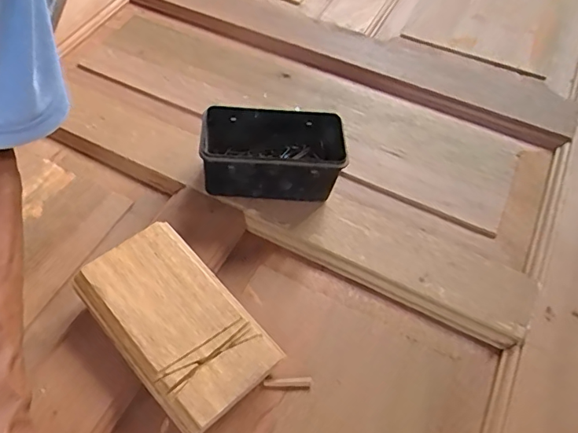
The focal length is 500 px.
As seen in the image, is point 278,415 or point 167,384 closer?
point 167,384

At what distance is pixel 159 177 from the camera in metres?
0.540

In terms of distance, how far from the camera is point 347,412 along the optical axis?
42.3 cm

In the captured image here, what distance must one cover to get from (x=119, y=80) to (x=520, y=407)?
561 mm

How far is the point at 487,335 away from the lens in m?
0.492

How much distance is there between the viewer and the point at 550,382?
46.9cm

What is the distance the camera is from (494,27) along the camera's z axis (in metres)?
0.832

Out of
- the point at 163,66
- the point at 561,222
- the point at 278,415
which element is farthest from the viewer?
the point at 163,66

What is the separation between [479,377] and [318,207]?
0.216 meters

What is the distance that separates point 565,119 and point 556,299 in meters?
0.269

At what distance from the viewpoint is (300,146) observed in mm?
550

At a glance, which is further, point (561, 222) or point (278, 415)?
point (561, 222)

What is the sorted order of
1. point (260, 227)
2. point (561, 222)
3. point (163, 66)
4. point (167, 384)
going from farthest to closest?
point (163, 66) → point (561, 222) → point (260, 227) → point (167, 384)

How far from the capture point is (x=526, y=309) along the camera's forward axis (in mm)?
506

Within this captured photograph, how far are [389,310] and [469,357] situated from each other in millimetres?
78

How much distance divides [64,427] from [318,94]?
0.476 metres

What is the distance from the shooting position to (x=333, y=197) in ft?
1.829

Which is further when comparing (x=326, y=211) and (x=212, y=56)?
(x=212, y=56)

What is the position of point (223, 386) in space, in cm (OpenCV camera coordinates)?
(-5.3, 13.3, 37.9)

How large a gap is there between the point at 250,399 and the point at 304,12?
1.854 ft

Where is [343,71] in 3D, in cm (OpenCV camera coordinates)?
(6.6, -19.4, 70.2)

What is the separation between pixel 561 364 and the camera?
48.2cm

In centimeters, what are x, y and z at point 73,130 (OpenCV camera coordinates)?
(-25.8, -10.2, 56.0)
